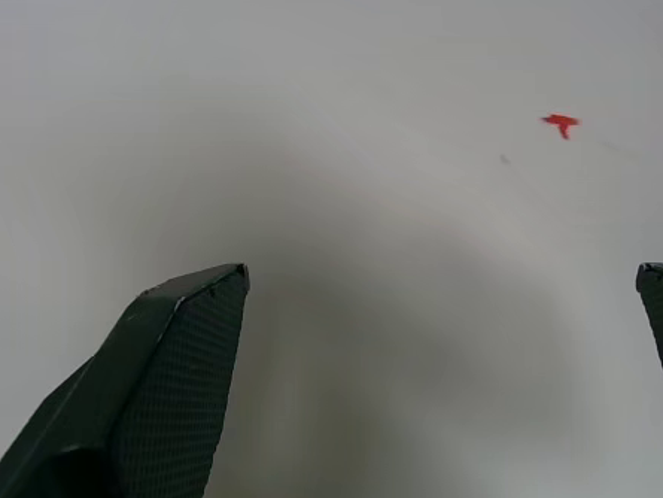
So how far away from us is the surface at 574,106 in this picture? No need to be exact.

8 in

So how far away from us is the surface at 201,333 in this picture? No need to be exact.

3 in

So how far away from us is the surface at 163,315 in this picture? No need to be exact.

3 in

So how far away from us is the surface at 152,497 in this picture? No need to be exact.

3 in

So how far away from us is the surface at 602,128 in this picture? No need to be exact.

8 in

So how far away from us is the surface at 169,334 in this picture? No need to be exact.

3 in

